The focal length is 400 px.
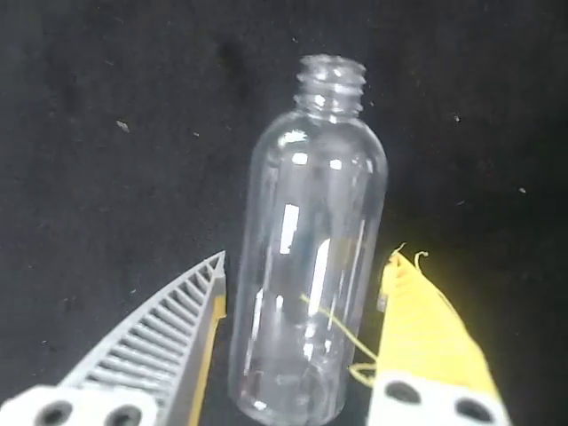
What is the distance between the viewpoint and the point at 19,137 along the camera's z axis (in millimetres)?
202

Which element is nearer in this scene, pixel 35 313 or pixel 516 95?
pixel 516 95

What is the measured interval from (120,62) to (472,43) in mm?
139

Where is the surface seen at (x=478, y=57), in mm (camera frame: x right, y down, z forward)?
(66, -48, 130)

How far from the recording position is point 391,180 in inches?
5.69

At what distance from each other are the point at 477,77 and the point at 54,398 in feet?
0.465

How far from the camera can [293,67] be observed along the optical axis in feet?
0.494

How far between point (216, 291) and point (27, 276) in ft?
0.495

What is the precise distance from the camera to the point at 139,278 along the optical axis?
0.189 m

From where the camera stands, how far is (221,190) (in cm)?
16.8

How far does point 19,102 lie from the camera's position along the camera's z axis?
0.198 meters

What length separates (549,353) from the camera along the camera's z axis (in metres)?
0.135

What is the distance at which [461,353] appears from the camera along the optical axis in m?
0.088

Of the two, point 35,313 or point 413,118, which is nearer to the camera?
point 413,118

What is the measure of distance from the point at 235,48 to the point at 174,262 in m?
0.095

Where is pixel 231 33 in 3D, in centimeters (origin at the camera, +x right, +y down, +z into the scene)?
(-1.7, -6.7, 15.7)
